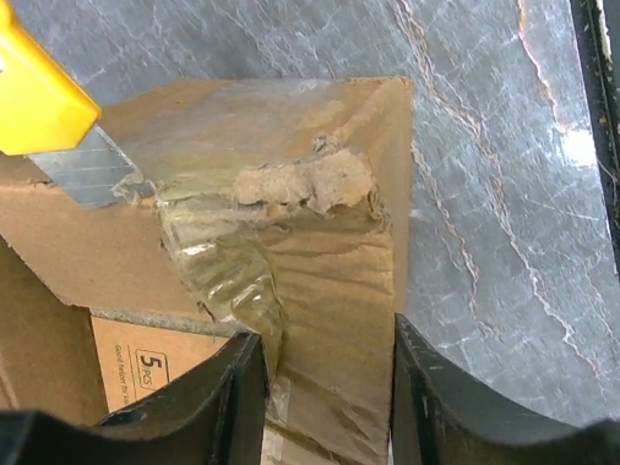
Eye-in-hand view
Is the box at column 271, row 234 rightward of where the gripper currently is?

nope

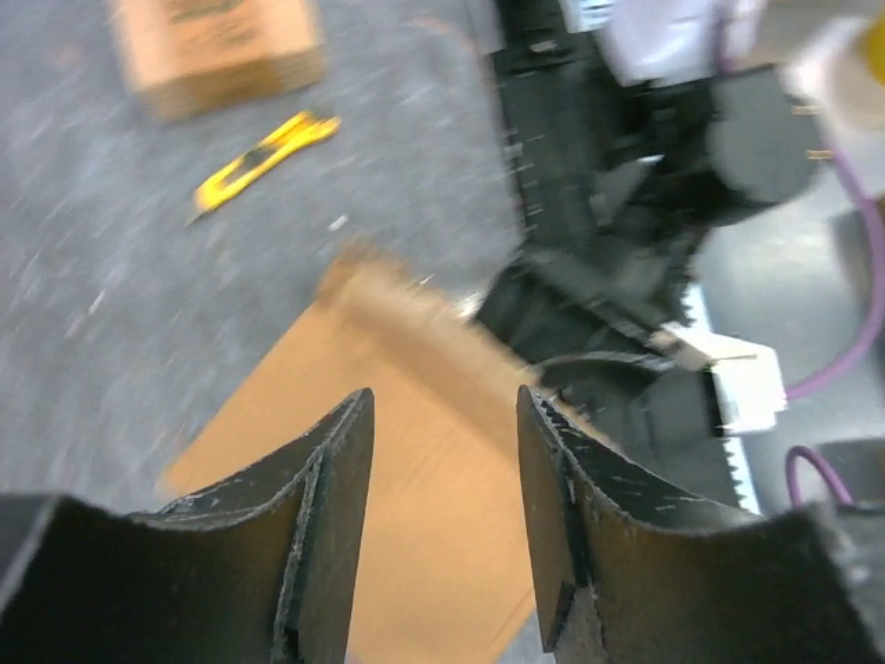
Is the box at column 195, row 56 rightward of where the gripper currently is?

nope

